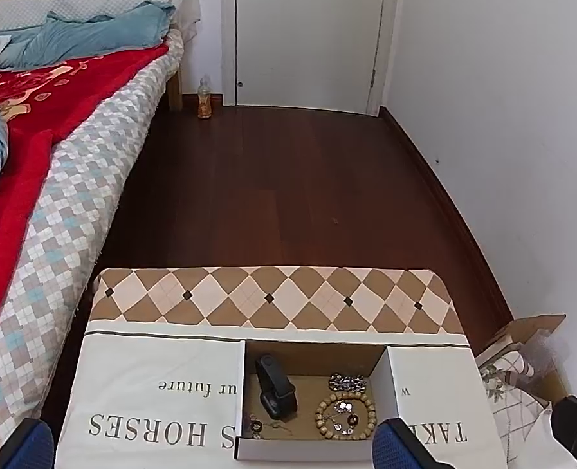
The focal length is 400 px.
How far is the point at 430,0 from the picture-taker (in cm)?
158.5

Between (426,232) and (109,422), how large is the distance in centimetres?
140.5

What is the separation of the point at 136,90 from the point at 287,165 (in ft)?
2.598

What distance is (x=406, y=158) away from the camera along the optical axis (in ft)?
6.585

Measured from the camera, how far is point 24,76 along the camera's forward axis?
1349mm

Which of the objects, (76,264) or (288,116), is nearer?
(76,264)

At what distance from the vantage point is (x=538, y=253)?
1.034 m

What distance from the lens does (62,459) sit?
0.344 m

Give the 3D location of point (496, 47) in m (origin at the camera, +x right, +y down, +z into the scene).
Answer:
(0.772, -0.695, 1.172)

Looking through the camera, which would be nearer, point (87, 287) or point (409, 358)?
point (409, 358)

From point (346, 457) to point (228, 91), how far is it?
2.153m

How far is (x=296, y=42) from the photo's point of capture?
2.047m

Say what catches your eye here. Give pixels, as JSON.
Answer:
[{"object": "bracelet ring", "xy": [343, 411]}]

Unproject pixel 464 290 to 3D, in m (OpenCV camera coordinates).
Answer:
(0.641, 0.173, 1.321)

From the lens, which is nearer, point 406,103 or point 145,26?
point 145,26

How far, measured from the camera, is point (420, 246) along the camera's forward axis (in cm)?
147.2

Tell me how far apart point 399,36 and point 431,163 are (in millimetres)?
817

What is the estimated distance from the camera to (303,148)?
1.927m
